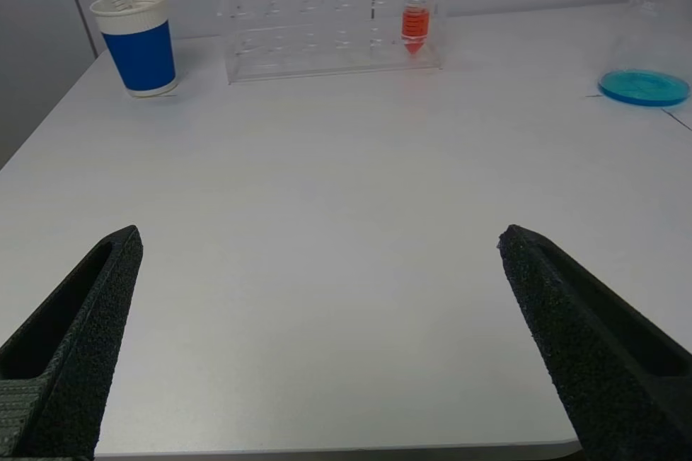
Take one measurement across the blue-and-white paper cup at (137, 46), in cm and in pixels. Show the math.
Physical size ≈ 6.5 cm
Opposite edges: (109, 50), (170, 42)
Apparent size = √((170 − 109)² + (50 − 42)²) = 62 px
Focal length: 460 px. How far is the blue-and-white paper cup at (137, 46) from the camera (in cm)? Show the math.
Depth = focal length × physical size ÷ apparent size = 460 × 6.5 ÷ 62 = 48.2 cm
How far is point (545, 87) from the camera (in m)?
0.458
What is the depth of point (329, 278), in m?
0.288
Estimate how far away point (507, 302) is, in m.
0.262
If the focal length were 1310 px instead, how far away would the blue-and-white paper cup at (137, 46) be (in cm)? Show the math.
Depth = focal length × physical size ÷ apparent size = 1310 × 6.5 ÷ 62 = 137.3 cm
